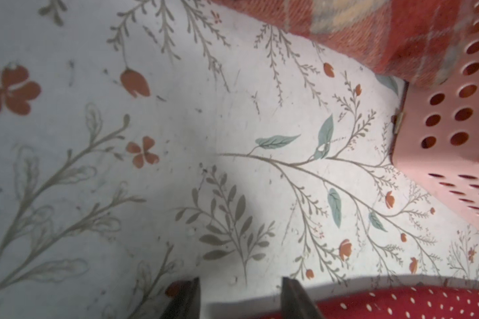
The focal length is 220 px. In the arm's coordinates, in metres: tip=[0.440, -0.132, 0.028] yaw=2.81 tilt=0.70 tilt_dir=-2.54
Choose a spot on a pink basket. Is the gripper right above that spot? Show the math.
Pink basket: pixel (476, 143)
Going straight down, the gripper lands at: (226, 280)
Gap right in the picture: about 0.121 m
Gap up in the picture: about 0.062 m
Picture right, in the arm's axes = (cos(yaw), sin(yaw)) = (cos(2.81), sin(2.81)) = (-0.946, 0.326)
Picture up, in the arm's axes = (-sin(yaw), cos(yaw)) = (-0.326, -0.946)
Move = gap right * picture right + gap up * picture up = 0.121 * (-0.946, 0.326) + 0.062 * (-0.326, -0.946) = (-0.135, -0.019) m
Goal = tip + move = (0.440, -0.132) + (-0.135, -0.019) = (0.305, -0.151) m
Distance to move = sqrt((-0.135)^2 + (-0.019)^2) = 0.136 m
Lined up (within 0.02 m)? 0.136 >= 0.02, so no
